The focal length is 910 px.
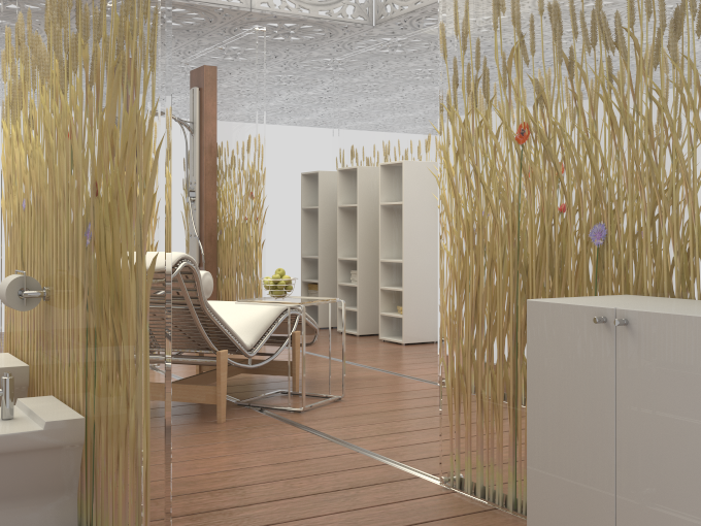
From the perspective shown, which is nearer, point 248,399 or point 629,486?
point 629,486

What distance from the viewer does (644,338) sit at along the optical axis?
6.47 feet

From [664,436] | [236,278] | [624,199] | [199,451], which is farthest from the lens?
[236,278]

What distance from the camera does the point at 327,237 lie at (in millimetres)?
8525

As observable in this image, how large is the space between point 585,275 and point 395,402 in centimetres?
238

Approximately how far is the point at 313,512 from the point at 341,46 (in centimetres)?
696

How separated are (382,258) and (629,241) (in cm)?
514

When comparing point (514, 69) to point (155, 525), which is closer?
point (155, 525)

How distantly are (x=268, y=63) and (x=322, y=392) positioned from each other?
5.83 meters

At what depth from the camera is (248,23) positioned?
322 inches

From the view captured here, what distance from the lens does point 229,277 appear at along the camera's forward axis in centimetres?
804

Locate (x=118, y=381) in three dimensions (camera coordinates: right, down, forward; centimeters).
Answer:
(-58, 29, 229)

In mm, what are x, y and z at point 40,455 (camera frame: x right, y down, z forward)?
(-845, 524, 2513)

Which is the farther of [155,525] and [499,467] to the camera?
[499,467]

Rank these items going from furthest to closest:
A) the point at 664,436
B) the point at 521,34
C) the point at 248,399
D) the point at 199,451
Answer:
the point at 248,399
the point at 199,451
the point at 521,34
the point at 664,436

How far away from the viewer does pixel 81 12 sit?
8.44 ft

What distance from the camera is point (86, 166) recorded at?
100 inches

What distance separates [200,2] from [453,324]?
5.21 metres

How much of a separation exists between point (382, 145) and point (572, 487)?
6198 millimetres

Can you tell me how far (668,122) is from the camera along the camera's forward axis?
7.72 ft

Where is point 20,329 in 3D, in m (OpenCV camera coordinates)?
(-1.21, 0.24, 3.37)

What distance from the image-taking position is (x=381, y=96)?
8.16 m

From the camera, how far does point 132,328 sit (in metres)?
2.19
